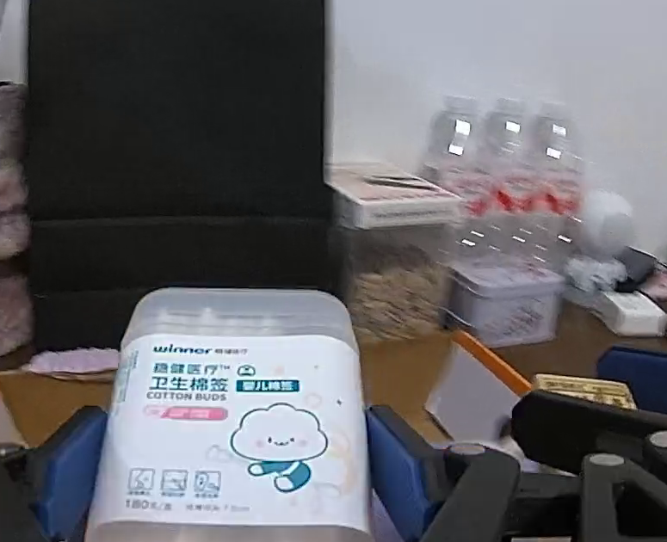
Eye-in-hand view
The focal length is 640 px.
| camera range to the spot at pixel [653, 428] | 13.4 centimeters |
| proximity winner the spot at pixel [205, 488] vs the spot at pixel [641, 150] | the spot at pixel [205, 488] |
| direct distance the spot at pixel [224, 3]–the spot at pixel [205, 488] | 44.4 centimeters |
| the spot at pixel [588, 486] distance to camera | 8.9 centimeters |
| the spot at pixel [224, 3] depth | 47.5 centimeters |
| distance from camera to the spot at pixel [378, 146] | 66.0 centimeters |
